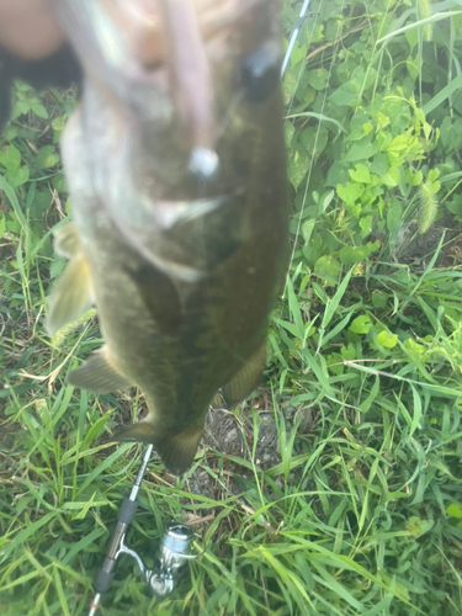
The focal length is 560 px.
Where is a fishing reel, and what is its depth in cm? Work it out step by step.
Position in the image: (166, 559)
Opposite edges: (149, 589), (187, 526)
Size in the image = √((187 - 149)² + (589 - 526)²) = 74 px
Real size ≈ 9.2 cm
Depth = focal length × real size / size in the image = 560 × 9.2 / 74 = 69.6 cm
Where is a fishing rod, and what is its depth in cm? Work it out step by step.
Position in the image: (173, 532)
Opposite edges: (94, 611), (306, 0)
Size in the image = √((306 - 94)² + (611 - 0)²) = 647 px
Real size ≈ 80.8 cm
Depth = focal length × real size / size in the image = 560 × 80.8 / 647 = 69.9 cm
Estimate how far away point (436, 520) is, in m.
0.81
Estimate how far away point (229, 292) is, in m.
0.39
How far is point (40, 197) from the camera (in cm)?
73.6
